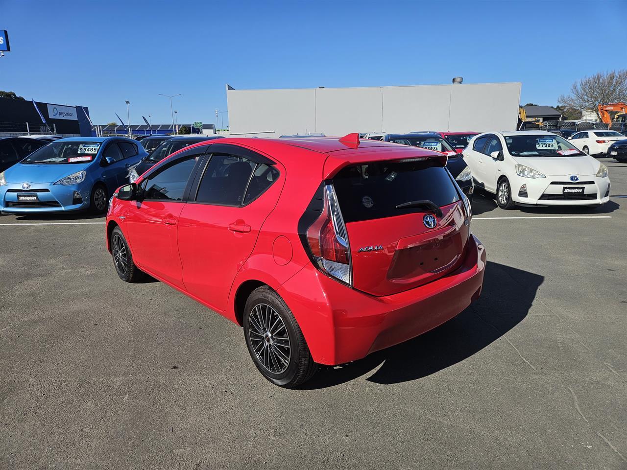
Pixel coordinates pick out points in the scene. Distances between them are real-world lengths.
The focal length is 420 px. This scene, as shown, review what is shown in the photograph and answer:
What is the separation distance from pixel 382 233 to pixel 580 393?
172 cm

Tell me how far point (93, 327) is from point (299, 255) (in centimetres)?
242

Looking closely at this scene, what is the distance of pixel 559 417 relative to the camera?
2539 mm

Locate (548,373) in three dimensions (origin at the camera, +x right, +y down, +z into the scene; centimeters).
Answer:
(168, 99, 299)

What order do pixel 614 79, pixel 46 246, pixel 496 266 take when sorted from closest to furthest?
1. pixel 496 266
2. pixel 46 246
3. pixel 614 79

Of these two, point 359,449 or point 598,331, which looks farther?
point 598,331

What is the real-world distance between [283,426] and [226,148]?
210 cm

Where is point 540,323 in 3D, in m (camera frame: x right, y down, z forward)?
(2.03, 0.79, 3.74)

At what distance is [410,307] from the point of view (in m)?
2.58

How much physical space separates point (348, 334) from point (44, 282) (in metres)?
4.25

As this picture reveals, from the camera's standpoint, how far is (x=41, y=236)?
23.7ft

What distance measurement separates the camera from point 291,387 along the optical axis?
9.27 ft

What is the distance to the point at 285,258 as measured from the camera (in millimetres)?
2574

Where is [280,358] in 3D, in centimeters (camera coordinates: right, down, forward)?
(-22, 83, 282)

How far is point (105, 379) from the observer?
301 centimetres

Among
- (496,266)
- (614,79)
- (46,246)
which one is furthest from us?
(614,79)

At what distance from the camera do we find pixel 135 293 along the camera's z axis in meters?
4.57

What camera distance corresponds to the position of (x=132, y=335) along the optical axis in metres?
3.65

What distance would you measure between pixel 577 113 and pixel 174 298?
272 feet

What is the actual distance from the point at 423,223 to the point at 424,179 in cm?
41

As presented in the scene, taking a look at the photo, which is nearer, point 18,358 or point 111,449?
point 111,449

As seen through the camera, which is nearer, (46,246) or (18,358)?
(18,358)

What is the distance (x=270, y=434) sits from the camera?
2.45 meters
